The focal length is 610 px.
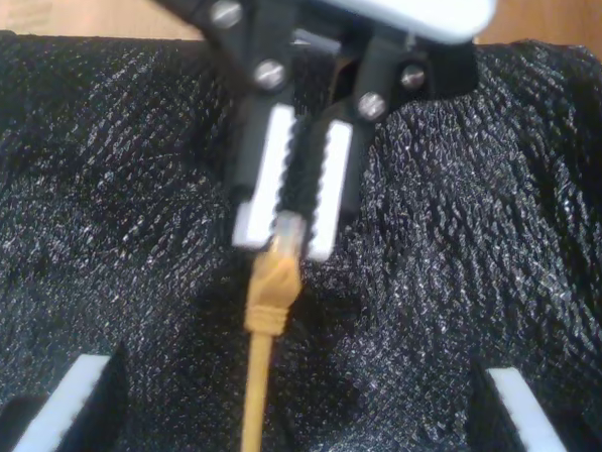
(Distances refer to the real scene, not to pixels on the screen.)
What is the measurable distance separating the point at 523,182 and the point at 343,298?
0.173 meters

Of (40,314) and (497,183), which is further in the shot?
(497,183)

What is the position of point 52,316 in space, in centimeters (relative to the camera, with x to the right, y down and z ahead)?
(-18.1, 6.6, 45.2)

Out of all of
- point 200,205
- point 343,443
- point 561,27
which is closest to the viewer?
point 343,443

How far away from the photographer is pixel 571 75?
522mm

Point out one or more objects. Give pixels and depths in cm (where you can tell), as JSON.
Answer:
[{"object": "mat", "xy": [496, 231], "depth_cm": 48.2}, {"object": "cable", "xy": [257, 382]}]

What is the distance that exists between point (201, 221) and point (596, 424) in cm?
32.7

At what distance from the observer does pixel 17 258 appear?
0.461 m

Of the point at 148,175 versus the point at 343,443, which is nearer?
the point at 343,443

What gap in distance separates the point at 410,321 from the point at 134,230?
0.722 feet

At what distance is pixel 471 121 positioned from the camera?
0.499 meters

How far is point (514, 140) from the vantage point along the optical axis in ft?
1.632

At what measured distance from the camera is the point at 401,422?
1.454 ft

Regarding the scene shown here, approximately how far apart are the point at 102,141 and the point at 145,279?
116 mm

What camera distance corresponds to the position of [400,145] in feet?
1.618

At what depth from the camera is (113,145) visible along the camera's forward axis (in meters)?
0.482

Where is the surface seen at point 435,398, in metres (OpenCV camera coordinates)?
(0.097, 0.125, 0.449)

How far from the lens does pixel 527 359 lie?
46.0 cm
